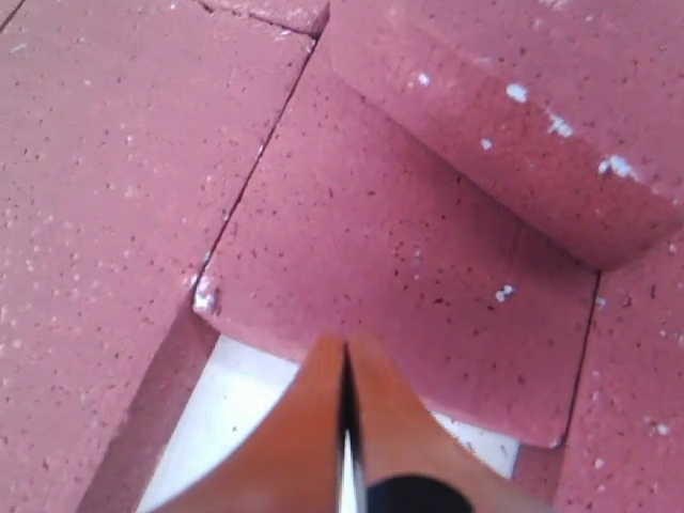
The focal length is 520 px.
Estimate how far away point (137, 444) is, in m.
0.170
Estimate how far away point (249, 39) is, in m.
0.206
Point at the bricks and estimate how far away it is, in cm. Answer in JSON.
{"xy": [385, 234], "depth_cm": 17.5}
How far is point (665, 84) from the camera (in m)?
0.138
